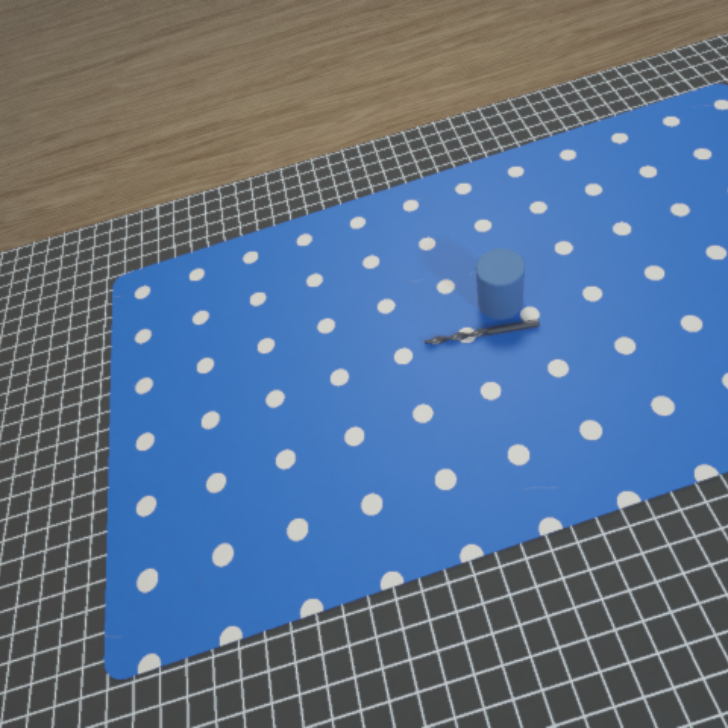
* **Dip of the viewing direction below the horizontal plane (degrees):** 57
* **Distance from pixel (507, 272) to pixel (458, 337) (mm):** 42
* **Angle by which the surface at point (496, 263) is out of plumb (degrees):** 90
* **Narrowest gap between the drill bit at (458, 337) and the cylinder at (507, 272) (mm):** 5
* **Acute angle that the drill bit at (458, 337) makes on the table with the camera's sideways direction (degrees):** 4
